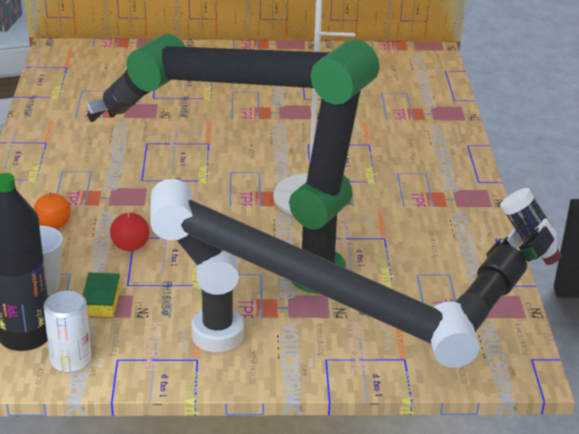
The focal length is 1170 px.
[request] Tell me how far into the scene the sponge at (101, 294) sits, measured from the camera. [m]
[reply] ~2.00 metres.
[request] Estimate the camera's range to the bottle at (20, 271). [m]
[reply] ~1.83 metres.
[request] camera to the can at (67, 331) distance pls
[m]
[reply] ~1.83 metres.
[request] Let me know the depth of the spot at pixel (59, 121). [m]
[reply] ~2.54 metres.
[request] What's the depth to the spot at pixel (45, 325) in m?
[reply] ~1.92 metres.
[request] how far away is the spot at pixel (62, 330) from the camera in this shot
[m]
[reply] ~1.83 metres.
